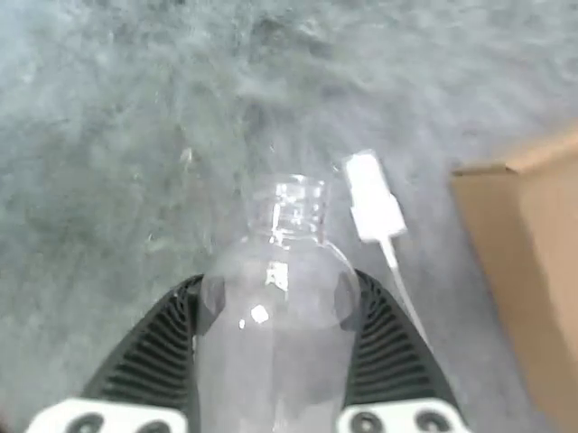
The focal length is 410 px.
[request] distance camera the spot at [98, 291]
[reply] The spot at [98, 291] sits about 0.193 m away.
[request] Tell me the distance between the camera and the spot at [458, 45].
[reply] Looks like 0.205 m.
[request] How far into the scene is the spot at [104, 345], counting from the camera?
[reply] Roughly 0.195 m from the viewpoint.
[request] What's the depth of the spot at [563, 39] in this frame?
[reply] Depth: 0.211 m.
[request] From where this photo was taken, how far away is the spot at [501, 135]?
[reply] Depth: 0.211 m.
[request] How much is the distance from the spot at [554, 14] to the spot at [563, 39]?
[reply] Close to 0.013 m.
